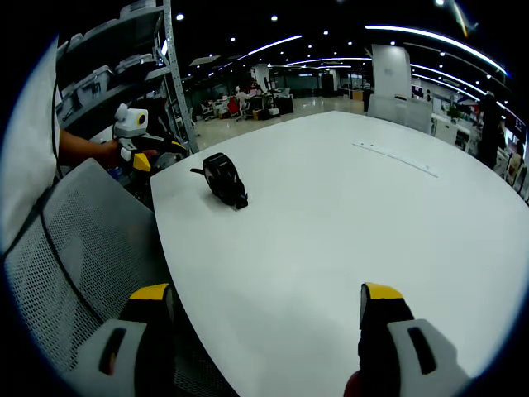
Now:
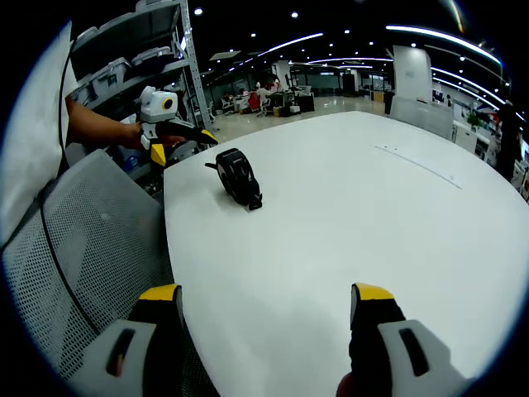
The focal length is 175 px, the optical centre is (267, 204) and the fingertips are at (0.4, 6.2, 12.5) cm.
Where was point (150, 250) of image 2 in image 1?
[145, 253]
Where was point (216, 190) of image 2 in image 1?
[204, 193]
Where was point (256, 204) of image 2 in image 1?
[243, 203]
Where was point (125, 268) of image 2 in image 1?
[123, 270]
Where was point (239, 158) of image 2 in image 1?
[224, 161]
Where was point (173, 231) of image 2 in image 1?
[165, 235]
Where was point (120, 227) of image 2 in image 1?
[115, 233]
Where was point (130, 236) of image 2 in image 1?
[125, 240]
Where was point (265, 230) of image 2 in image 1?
[253, 229]
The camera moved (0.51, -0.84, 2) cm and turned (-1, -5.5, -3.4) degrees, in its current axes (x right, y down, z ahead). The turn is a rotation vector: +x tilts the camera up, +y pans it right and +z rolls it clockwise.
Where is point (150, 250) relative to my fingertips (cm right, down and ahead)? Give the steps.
Match in image 1: (145, 253)
Lens distortion: too large to triangulate
Depth ≈ 22.7 cm
Right of the camera ≈ -18.7 cm
Down from the camera ≈ 7.3 cm
Offset = (right, down, depth) - fingertips = (-18.7, 7.3, 22.7) - (0.4, 6.2, 12.5) = (-19.1, 1.1, 10.2) cm
Between the fingers? no
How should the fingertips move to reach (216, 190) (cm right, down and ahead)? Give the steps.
Match in image 1: (204, 193)
Lens distortion: small
Without the rotation = (204, 193) rotated by (1, 5.5, 3.4) degrees = (223, 187)
Parallax in x = 223 - 216 = 7 px, too small to triangulate
Depth ≈ 35.5 cm
Right of the camera ≈ -10.5 cm
Down from the camera ≈ -2.9 cm
Offset = (right, down, depth) - fingertips = (-10.5, -2.9, 35.5) - (0.4, 6.2, 12.5) = (-10.9, -9.1, 23.0) cm
Between the fingers? no
